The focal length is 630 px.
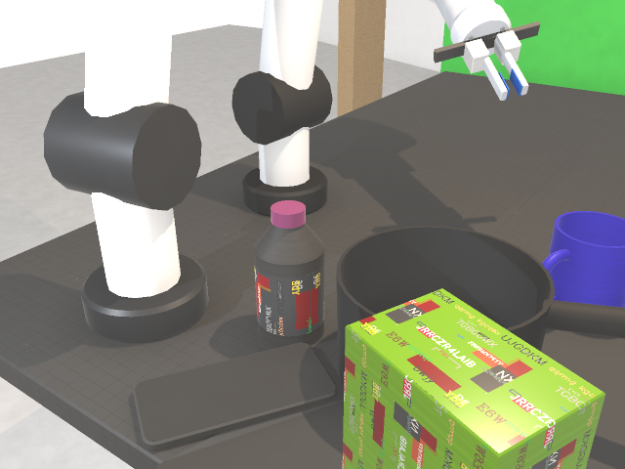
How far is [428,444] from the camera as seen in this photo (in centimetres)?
28.0

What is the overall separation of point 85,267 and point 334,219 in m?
0.309

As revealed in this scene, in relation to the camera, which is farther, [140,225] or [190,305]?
[190,305]

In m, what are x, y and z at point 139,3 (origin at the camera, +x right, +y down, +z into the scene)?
(-0.137, -0.183, 0.494)

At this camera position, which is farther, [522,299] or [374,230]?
[374,230]

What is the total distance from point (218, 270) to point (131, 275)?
0.457ft

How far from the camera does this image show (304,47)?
0.734 metres

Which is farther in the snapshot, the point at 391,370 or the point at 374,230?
the point at 374,230

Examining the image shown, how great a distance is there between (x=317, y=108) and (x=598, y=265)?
1.276ft

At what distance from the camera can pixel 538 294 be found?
1.682ft

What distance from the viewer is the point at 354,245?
0.542 metres

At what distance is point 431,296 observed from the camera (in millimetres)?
341

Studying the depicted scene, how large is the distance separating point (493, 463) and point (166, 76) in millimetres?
414

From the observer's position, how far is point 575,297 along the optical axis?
1.904 ft

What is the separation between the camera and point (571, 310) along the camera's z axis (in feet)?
1.479

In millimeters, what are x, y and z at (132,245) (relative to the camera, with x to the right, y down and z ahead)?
(-161, 10, 558)

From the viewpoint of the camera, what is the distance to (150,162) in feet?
1.682
